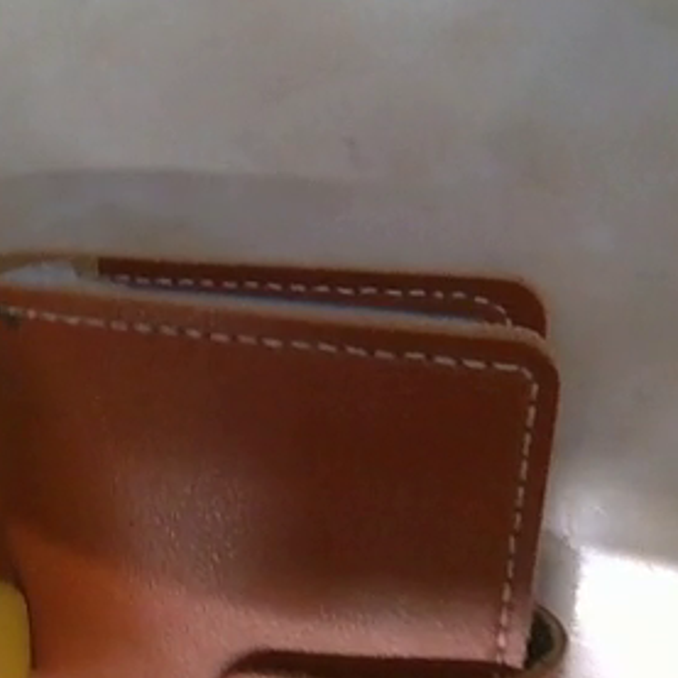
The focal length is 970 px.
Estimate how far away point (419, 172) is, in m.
0.111
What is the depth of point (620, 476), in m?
0.116
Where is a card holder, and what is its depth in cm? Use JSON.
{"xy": [263, 476], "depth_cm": 10.5}
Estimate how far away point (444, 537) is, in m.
0.102
